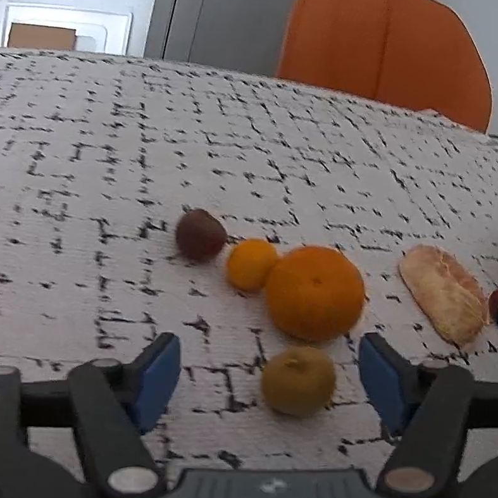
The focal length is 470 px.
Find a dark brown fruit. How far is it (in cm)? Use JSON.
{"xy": [199, 234], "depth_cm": 21.8}
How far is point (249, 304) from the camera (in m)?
0.211
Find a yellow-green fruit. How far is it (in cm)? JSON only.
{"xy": [299, 381], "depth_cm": 16.2}
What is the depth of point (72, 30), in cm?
140.4
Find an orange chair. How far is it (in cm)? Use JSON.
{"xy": [385, 43], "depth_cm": 80.7}
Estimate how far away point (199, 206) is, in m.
0.257
